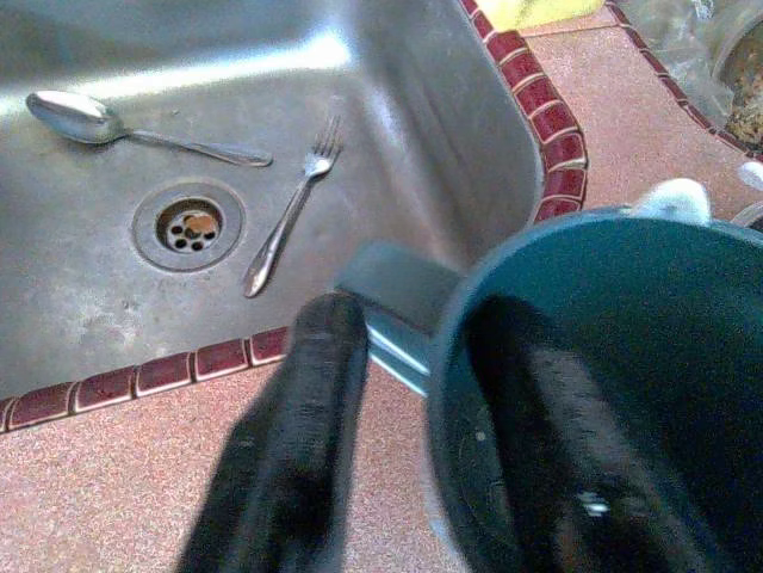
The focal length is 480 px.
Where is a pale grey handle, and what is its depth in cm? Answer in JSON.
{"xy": [253, 158], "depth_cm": 39.3}
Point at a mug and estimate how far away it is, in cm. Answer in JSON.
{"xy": [652, 279], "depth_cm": 10.4}
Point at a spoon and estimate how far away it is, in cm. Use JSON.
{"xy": [80, 118], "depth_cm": 38.1}
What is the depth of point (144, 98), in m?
0.40
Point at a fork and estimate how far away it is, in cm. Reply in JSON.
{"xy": [318, 161], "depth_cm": 39.5}
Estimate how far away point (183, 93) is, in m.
0.40
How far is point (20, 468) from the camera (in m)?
0.15
